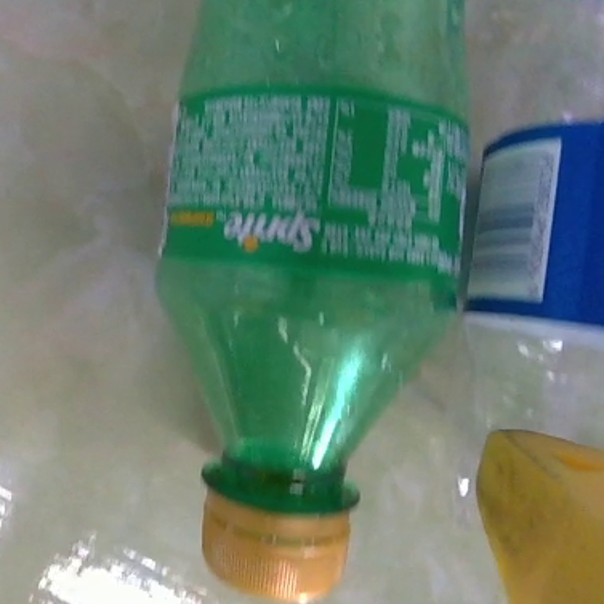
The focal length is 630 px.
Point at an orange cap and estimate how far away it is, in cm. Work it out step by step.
Position in the image: (285, 558)
Endpoints: (203, 539), (345, 561)
Apparent size = sqrt((345 - 203)**2 + (561 - 539)**2) = 144 px
Physical size ~ 2.8 cm
Depth = focal length * physical size / apparent size = 630 * 2.8 / 144 = 12.2 cm
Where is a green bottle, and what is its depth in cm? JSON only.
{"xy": [306, 277], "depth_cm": 10.6}
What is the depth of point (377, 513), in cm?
16.4
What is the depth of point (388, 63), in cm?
11.1
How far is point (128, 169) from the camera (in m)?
0.16
